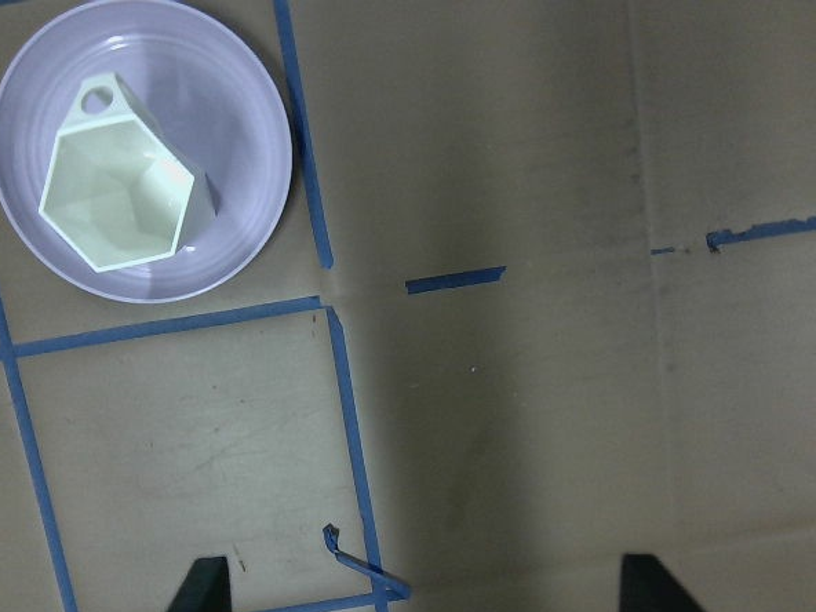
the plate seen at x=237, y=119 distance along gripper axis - 11.8 in
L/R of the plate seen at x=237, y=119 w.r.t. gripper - left
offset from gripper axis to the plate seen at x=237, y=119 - left 4.3 in and up 6.9 in
